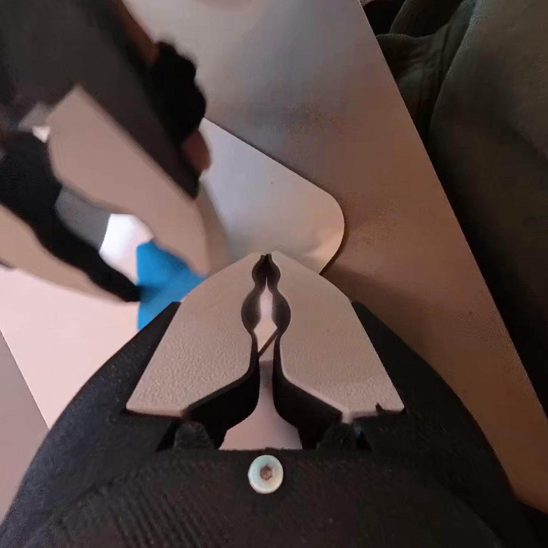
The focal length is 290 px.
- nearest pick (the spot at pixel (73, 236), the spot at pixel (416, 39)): the spot at pixel (73, 236)
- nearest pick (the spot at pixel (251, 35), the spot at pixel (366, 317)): the spot at pixel (366, 317)
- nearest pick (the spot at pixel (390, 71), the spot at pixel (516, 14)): the spot at pixel (516, 14)
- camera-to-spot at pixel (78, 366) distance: 0.194 m
